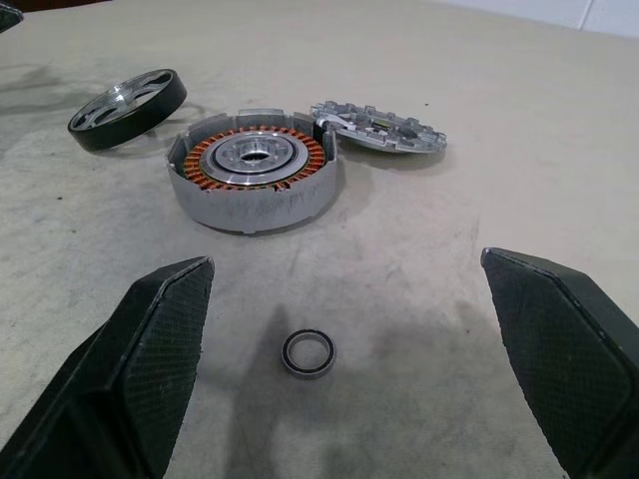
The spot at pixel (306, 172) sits 20.5 cm from the camera.
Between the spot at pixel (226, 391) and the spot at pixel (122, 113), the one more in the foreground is the spot at pixel (226, 391).
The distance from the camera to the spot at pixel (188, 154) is 22.0 cm.
